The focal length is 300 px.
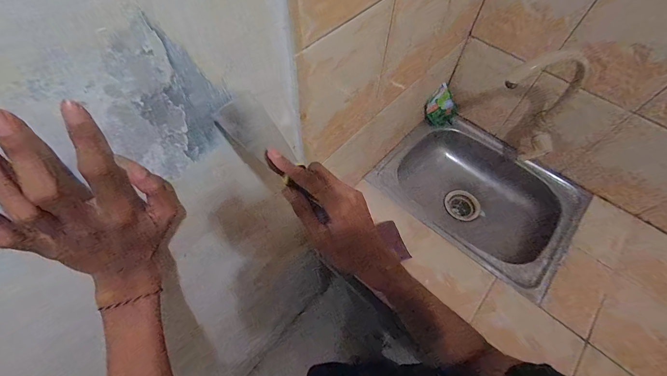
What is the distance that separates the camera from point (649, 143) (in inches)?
25.75

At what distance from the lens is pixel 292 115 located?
0.407 m

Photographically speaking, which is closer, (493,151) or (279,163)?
(279,163)

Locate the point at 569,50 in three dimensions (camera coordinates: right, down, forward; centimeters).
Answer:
(49.8, -28.9, 63.1)

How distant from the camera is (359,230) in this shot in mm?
321

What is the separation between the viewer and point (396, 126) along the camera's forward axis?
874 mm

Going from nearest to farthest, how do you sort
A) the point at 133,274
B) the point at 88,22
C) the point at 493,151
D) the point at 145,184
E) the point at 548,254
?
the point at 88,22
the point at 145,184
the point at 133,274
the point at 548,254
the point at 493,151

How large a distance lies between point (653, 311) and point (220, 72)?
985 millimetres

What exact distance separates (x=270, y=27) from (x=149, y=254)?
0.846 feet

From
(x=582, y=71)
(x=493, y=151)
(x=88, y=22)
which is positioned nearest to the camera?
(x=88, y=22)

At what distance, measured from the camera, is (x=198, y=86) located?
274 millimetres

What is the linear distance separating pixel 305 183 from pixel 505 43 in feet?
2.306

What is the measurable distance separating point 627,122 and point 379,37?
0.616 meters

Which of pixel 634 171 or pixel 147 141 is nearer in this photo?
pixel 147 141

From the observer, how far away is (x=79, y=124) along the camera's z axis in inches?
8.32

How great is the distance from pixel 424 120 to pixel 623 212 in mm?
558

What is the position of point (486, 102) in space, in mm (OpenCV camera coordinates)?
(441, -246, 861)

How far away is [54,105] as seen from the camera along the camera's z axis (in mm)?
198

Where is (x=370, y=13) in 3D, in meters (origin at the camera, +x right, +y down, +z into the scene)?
(0.050, -0.233, 0.399)

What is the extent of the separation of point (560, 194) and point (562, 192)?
0.010 m

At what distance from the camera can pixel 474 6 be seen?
71.5 centimetres

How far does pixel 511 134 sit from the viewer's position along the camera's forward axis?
875mm

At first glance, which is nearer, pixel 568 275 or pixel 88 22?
pixel 88 22
